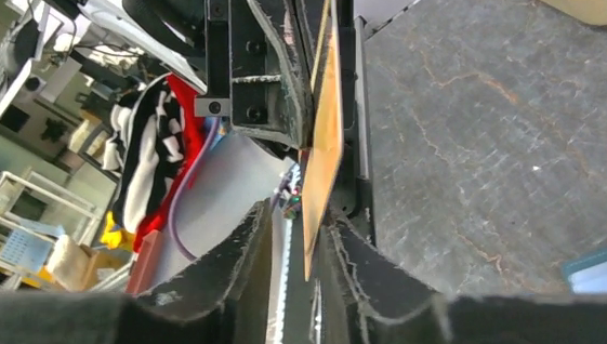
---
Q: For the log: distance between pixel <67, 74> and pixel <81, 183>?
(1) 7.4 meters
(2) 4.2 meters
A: 2
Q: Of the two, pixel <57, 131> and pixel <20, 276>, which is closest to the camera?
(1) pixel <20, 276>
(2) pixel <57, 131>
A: 1
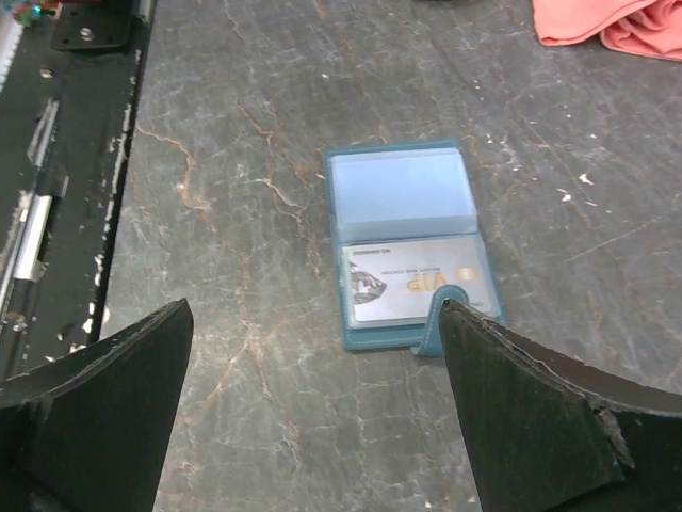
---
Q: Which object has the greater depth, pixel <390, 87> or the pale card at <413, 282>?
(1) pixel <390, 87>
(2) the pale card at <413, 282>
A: 1
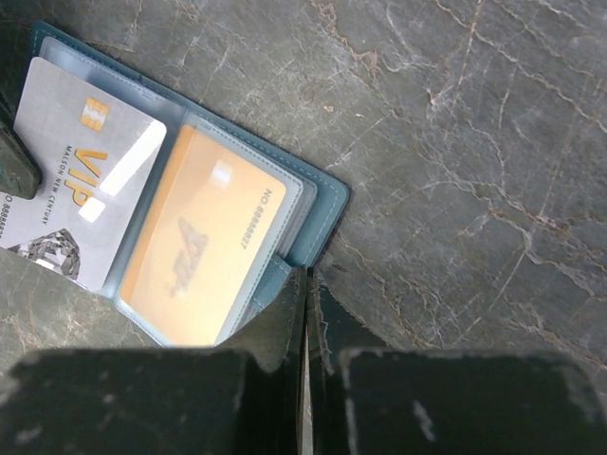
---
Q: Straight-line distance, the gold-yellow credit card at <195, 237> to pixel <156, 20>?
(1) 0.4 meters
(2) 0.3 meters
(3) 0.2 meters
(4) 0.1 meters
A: 4
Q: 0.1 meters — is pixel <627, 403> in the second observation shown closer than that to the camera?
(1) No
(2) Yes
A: 2
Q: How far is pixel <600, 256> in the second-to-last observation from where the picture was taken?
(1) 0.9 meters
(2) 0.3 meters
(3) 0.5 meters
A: 2
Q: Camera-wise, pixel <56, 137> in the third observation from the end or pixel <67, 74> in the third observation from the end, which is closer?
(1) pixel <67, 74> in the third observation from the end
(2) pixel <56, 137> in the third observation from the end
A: 1
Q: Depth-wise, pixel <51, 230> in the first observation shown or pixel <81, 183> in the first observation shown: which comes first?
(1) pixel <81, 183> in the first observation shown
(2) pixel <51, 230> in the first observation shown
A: 2
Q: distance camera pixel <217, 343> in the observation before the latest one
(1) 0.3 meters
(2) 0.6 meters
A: 1
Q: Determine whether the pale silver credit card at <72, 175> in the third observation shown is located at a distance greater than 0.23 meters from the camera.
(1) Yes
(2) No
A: 2
